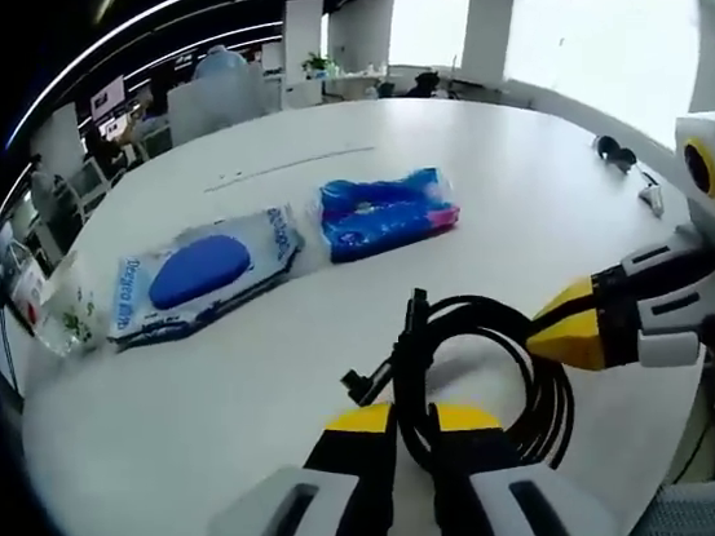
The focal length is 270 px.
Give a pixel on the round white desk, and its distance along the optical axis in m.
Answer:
(520, 190), 0.332 m

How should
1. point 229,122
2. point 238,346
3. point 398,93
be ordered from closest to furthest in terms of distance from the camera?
point 238,346
point 229,122
point 398,93

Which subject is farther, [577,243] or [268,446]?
[577,243]

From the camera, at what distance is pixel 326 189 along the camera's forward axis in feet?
0.77

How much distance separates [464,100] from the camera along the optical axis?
2.11 metres

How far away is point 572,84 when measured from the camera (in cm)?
131.3

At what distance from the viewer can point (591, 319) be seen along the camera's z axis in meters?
0.09

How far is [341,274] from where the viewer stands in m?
0.22

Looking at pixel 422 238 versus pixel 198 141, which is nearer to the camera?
pixel 422 238

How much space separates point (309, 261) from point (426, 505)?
202 mm

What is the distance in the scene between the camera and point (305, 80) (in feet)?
8.62

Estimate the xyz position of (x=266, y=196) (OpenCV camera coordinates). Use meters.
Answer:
(-0.120, -0.092, 0.336)

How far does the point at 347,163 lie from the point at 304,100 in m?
2.77

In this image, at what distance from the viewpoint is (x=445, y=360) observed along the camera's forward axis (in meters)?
0.16

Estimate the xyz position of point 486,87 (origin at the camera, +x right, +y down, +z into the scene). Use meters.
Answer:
(1.007, -1.581, 1.771)

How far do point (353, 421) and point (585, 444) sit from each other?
0.15 meters

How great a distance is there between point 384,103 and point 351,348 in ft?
3.02

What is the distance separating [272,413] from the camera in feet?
0.46
